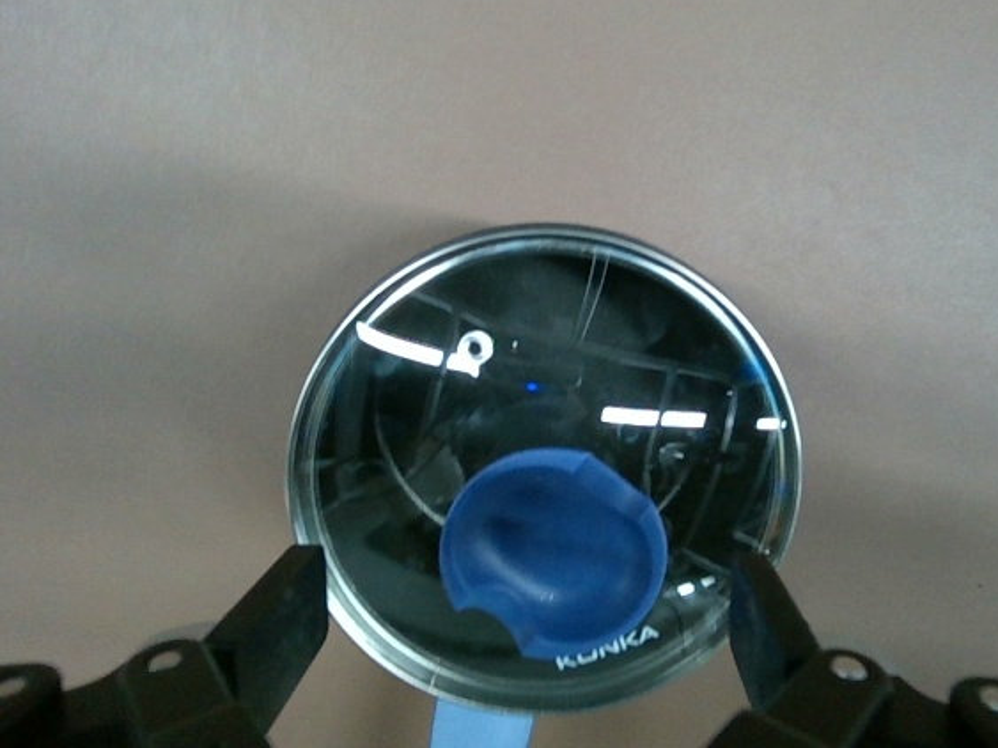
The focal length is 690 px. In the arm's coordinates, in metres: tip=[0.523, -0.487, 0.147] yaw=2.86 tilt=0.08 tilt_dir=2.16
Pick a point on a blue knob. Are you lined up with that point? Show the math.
Blue knob: at (552, 539)
Spot straight below the gripper: (529, 549)
Offset right in the image ≈ 0.006 m
Offset up in the image ≈ 0.003 m
Image right, in the arm's axes = (cos(yaw), sin(yaw)) = (cos(2.86), sin(2.86)) = (-0.961, 0.278)
Image up, in the arm's axes = (-sin(yaw), cos(yaw)) = (-0.278, -0.961)
Move = offset right × image right + offset up × image up = 0.006 × (-0.961, 0.278) + 0.003 × (-0.278, -0.961) = (-0.007, -0.001) m
Target = tip + move = (0.523, -0.487) + (-0.007, -0.001) = (0.516, -0.488) m
Distance to move = √((-0.007)² + (-0.001)²) = 0.007 m
Lined up (within 0.02 m)? 0.007 < 0.02, so yes
